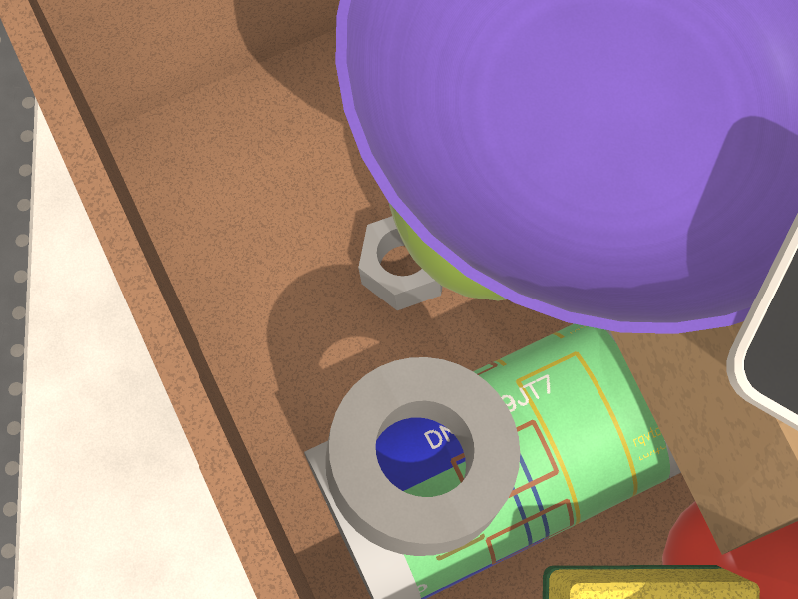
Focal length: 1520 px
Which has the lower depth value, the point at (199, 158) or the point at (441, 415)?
the point at (441, 415)
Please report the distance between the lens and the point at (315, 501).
0.574 meters
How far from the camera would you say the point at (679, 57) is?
0.463 meters
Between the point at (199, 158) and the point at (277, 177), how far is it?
0.034 meters
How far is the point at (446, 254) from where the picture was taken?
0.399 meters
